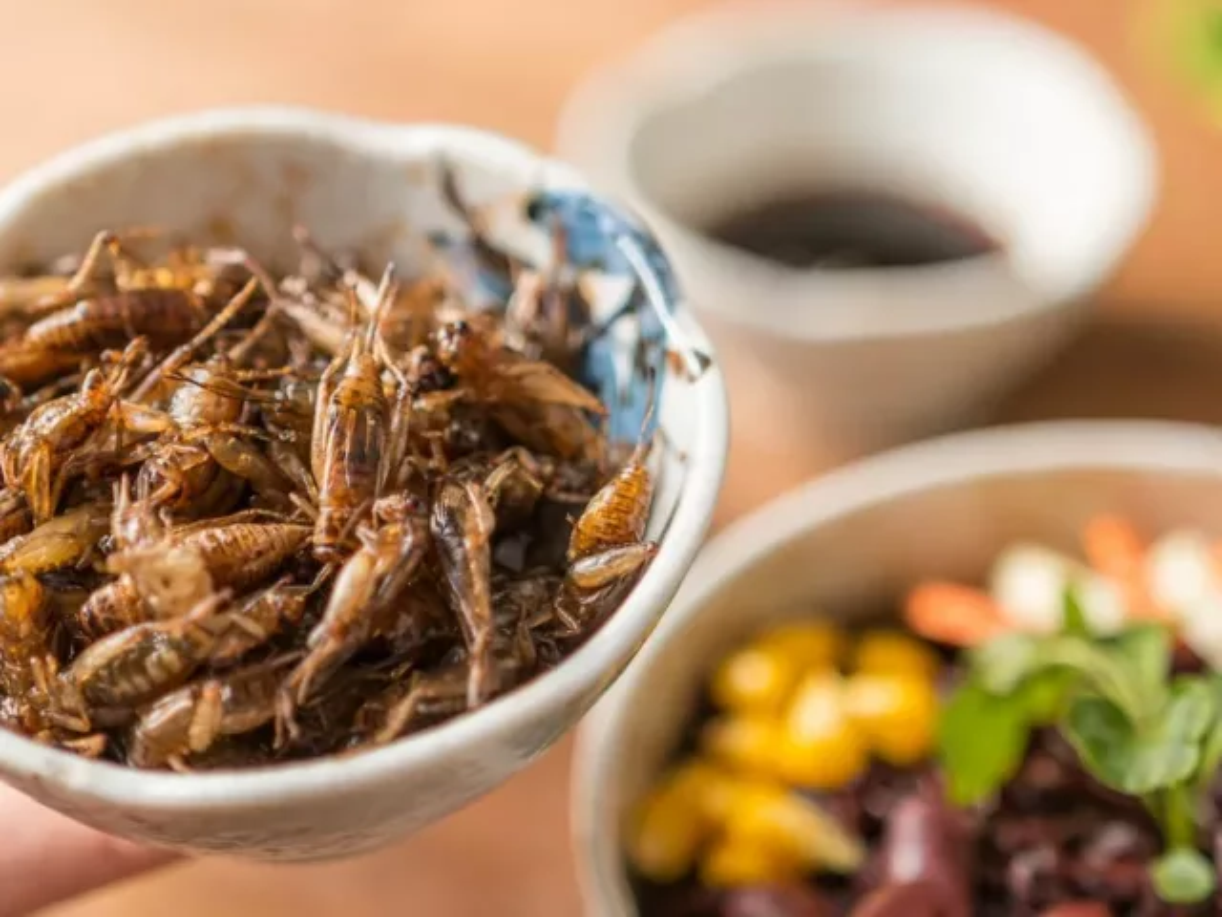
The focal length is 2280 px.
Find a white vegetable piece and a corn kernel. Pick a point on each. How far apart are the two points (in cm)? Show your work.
White vegetable piece: pixel (1047, 587), depth: about 21.6 cm
Corn kernel: pixel (791, 828), depth: about 20.4 cm
Gap across the image: about 3.3 cm
Depth gap = 21.6 - 20.4 = 1.2 cm
Distance = sqrt(gap across the image^2 + depth gap^2) = sqrt(3.3^2 + 1.2^2) = 3.5 cm
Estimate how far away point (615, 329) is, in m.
0.17
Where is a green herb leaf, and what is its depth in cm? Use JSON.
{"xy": [1142, 742], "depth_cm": 19.1}
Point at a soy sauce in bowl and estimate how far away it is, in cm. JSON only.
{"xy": [848, 232], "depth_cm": 24.8}
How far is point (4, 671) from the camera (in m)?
0.15
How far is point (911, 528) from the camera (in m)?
0.22
